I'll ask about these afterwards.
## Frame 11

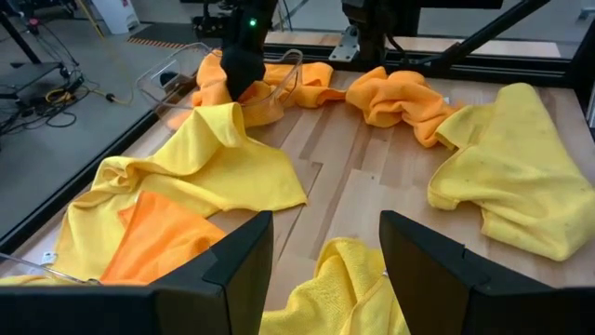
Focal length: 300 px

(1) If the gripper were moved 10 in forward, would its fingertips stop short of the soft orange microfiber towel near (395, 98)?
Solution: Yes
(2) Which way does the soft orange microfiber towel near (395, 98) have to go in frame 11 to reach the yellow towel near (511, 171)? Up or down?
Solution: Down
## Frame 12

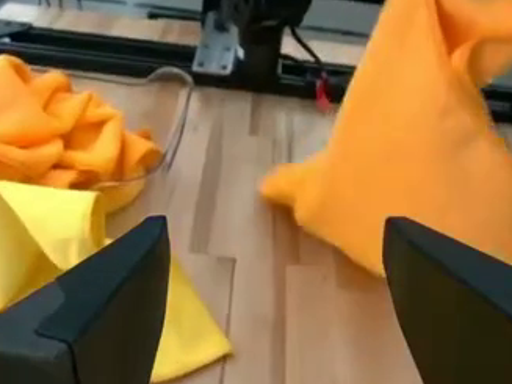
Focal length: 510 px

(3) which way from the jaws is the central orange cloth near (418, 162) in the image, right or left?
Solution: Right
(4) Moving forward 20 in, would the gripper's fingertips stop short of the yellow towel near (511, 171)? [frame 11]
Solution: No
